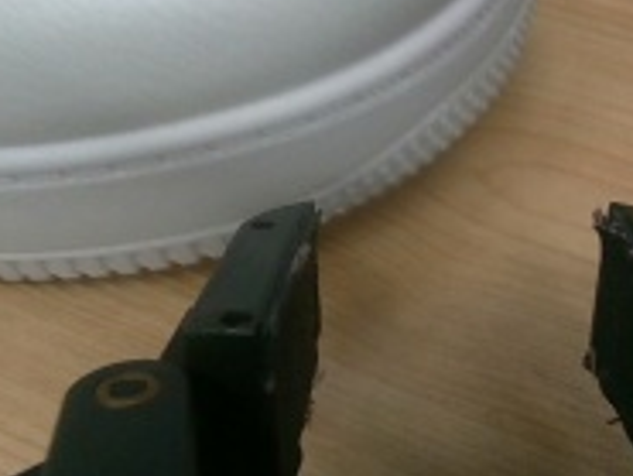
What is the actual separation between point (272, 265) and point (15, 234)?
0.062 m

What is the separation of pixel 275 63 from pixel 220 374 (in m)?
0.052

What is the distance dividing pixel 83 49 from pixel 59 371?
0.221 feet

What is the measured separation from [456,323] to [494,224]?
0.023 m

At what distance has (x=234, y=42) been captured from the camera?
0.105 m

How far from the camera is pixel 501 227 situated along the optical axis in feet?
0.477

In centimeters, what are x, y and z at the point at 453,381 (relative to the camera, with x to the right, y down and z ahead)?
(2.5, 2.6, 13.1)

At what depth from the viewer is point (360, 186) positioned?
128 millimetres

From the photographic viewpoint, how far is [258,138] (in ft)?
0.365

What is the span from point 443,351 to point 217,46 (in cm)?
6.7

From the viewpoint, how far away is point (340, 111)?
114 mm

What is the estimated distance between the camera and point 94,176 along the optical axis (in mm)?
115

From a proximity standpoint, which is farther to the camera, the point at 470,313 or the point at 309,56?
the point at 470,313

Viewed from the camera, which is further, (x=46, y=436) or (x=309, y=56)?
(x=46, y=436)

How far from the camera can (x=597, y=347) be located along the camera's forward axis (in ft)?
0.313

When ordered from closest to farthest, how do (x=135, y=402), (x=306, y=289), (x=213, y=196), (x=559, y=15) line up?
(x=135, y=402), (x=306, y=289), (x=213, y=196), (x=559, y=15)

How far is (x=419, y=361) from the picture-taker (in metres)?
0.134

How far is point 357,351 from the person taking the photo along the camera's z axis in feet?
0.449

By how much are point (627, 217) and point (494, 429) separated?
51 mm

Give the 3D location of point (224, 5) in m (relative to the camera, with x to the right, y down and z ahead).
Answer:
(-0.012, -0.032, 0.103)

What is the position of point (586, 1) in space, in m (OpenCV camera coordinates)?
(0.065, -0.057, 0.173)

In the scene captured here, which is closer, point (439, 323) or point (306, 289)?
point (306, 289)

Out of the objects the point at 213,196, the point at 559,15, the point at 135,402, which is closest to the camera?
the point at 135,402
